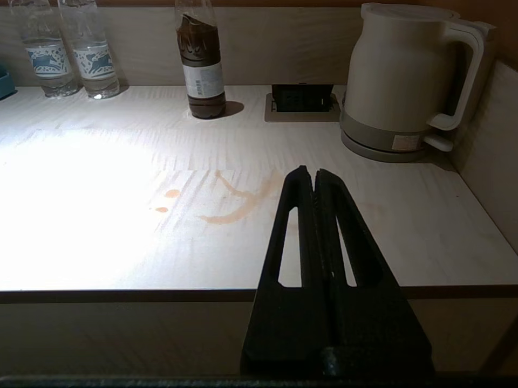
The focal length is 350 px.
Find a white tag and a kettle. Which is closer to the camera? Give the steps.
White tag: at (204, 82), depth ≈ 56.9 cm
Kettle: at (393, 117), depth ≈ 46.1 cm
Compare the depths: 46.1 < 56.9
Closer to the camera: kettle
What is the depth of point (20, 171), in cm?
48.0
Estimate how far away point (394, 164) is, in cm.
50.1
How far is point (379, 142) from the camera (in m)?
0.487
